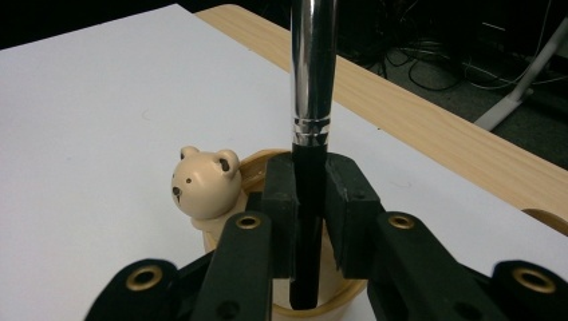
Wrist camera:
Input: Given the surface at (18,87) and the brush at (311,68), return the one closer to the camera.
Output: The brush at (311,68).
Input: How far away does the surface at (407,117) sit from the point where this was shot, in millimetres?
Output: Around 309 millimetres.
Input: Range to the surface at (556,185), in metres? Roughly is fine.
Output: Around 0.25 metres.
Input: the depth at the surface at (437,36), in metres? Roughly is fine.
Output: Around 1.68 metres.
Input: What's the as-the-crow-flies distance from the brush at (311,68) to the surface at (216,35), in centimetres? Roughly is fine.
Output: Around 37 centimetres.
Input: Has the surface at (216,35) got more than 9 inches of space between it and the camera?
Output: Yes.
